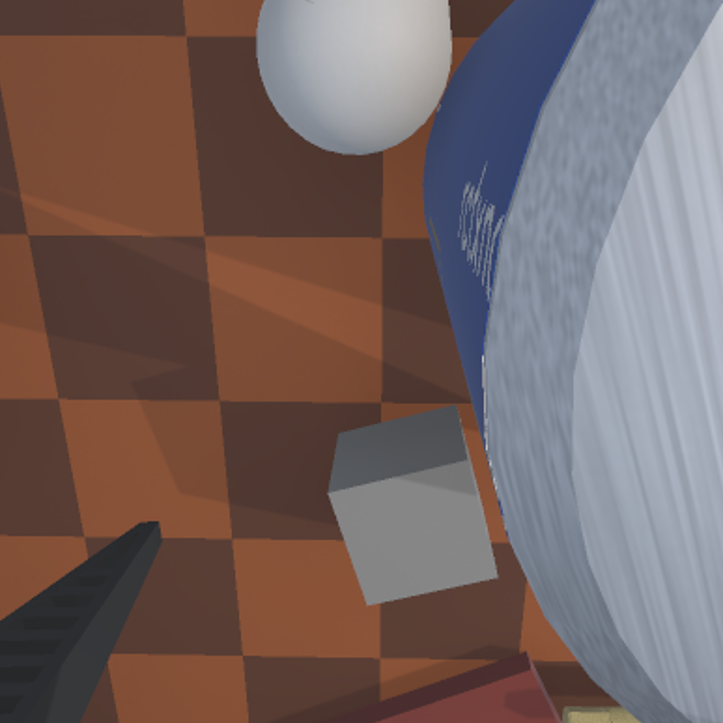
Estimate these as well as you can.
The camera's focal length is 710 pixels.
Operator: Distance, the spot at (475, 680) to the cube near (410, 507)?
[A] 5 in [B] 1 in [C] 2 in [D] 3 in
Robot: [D]
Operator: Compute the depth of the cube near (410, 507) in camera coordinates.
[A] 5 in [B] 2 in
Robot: [A]
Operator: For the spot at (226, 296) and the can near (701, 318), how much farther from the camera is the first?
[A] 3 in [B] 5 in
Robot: [B]
